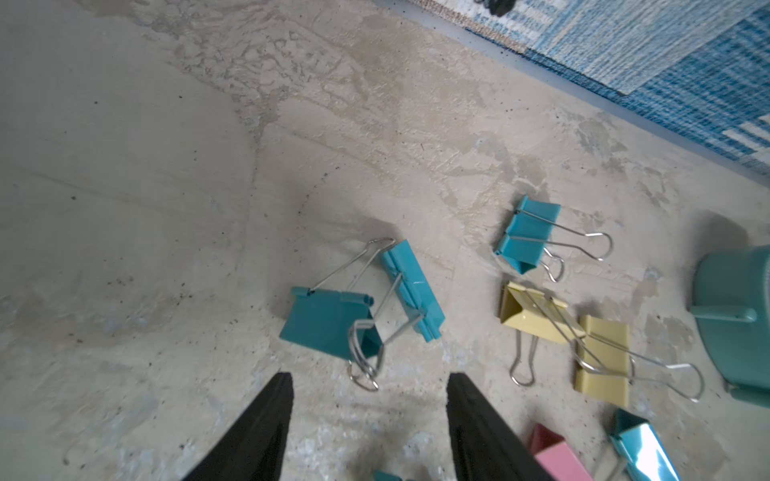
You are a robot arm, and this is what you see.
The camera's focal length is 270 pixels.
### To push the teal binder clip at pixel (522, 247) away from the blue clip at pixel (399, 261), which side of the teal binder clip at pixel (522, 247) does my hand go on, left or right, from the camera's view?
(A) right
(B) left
B

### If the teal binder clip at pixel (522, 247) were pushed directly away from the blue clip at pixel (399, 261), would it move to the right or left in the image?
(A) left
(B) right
B

